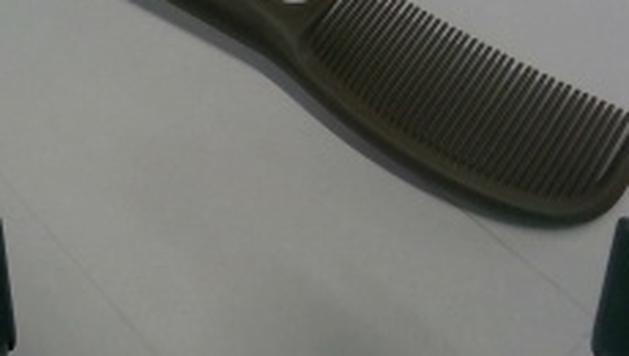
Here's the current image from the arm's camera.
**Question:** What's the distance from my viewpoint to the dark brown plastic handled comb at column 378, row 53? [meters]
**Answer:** Close to 0.194 m.

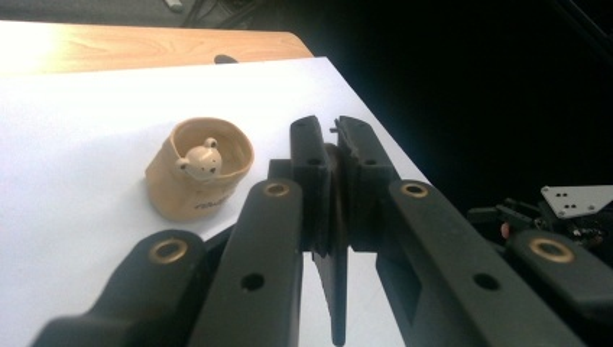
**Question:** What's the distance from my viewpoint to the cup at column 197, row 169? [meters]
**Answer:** Close to 0.236 m.

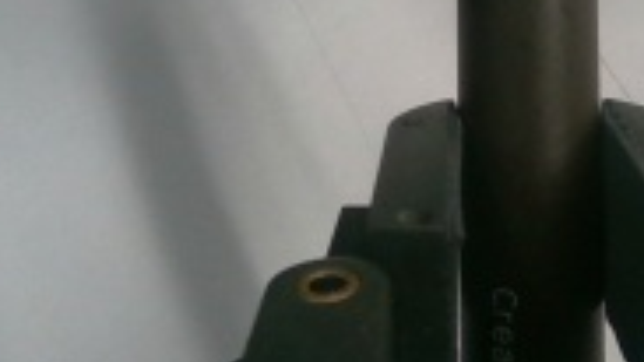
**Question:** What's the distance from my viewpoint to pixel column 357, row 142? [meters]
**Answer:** Close to 0.237 m.

